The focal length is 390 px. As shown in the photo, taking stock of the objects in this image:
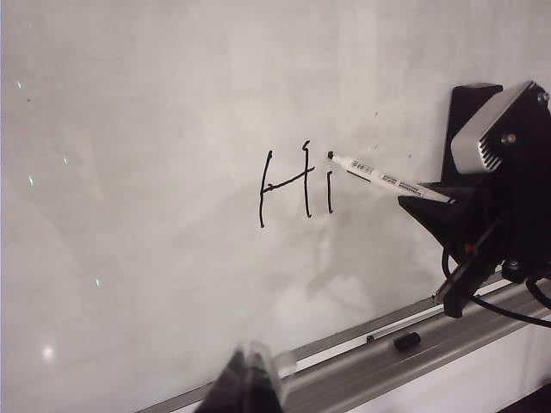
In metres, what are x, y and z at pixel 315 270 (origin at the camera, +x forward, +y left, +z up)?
(0.441, -0.037, -0.071)

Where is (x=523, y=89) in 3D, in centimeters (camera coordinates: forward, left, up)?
(22.7, -14.0, 6.9)

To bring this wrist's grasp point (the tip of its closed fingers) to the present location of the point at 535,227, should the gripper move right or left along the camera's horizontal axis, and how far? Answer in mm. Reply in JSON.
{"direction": "right", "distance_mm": 167}

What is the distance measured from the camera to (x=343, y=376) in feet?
1.59

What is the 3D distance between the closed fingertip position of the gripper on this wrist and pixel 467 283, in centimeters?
20.7

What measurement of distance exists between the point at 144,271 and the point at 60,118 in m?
0.15

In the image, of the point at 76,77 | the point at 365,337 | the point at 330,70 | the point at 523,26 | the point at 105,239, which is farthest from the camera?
the point at 365,337

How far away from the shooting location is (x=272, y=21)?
321 mm

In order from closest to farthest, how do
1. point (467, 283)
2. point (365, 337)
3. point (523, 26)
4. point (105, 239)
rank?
point (467, 283), point (105, 239), point (523, 26), point (365, 337)

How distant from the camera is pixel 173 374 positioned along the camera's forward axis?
41.2cm

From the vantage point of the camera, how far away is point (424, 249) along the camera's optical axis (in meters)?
0.51

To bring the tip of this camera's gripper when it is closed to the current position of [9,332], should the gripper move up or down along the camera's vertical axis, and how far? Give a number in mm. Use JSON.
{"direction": "down", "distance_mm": 67}

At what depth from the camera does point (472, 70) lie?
1.408 ft

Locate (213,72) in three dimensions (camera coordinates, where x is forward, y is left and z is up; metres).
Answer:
(0.318, 0.056, 0.109)

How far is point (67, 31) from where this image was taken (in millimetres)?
266

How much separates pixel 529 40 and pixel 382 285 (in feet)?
1.09

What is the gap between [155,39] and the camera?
0.29m

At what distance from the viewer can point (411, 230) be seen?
0.48 meters

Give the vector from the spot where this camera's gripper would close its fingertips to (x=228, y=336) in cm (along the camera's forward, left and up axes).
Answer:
(33.0, 5.0, -10.2)

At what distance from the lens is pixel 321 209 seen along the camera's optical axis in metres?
0.41

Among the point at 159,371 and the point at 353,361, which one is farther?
the point at 353,361

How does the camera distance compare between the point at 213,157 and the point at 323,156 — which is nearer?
the point at 213,157

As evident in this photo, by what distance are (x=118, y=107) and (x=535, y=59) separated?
465 millimetres

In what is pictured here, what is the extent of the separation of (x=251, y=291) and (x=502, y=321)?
1.210 ft

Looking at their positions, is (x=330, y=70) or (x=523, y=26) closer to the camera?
(x=330, y=70)

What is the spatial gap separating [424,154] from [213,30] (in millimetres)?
269

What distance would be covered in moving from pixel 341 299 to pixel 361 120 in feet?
0.71
